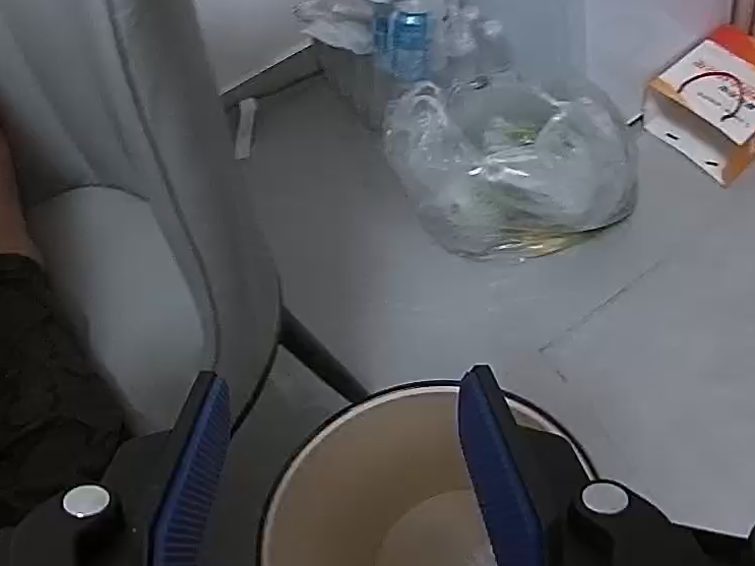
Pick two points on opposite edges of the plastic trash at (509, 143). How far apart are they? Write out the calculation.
Real size ~ 27.0 cm
Edges: (507, 75), (514, 253)
Size in the image = sqrt((514 - 507)**2 + (253 - 75)**2) = 178 px
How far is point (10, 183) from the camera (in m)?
0.592
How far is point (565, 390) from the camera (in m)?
0.802
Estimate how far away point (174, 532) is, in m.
0.076
